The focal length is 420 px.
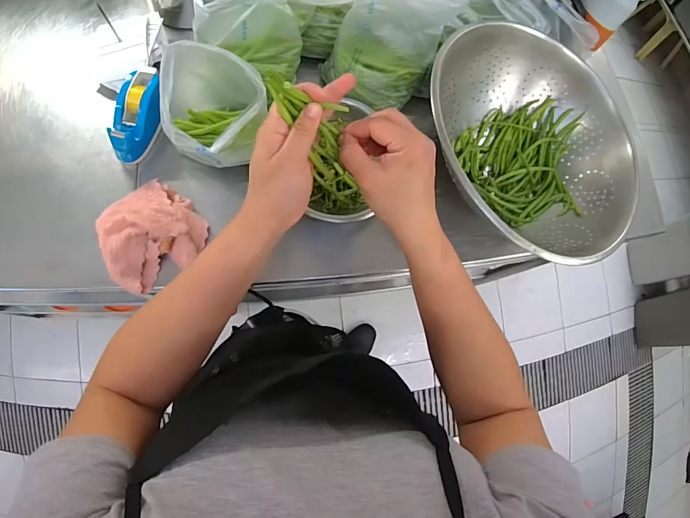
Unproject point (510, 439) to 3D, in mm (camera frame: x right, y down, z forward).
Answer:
(147, 161, 320)

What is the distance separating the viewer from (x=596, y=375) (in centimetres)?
155.8

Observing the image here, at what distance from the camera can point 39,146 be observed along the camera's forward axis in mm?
448

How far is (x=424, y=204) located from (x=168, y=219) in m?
0.280

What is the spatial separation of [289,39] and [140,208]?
263 mm

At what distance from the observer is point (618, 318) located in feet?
5.240

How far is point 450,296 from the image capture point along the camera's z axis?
0.339m

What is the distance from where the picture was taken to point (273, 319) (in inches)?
20.95

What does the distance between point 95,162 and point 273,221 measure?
31.8 centimetres

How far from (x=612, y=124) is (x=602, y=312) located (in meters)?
1.403

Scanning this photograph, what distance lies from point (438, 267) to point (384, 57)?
0.893 feet

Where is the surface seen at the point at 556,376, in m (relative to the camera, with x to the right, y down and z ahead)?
(0.897, 0.512, 1.545)

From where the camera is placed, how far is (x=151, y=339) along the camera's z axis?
30.4 cm

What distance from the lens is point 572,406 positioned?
57.96 inches

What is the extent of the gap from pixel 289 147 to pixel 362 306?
1198mm

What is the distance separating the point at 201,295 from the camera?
1.023 ft

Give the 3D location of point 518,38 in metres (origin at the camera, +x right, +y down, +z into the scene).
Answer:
(0.247, -0.291, 0.475)

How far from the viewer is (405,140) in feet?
1.042
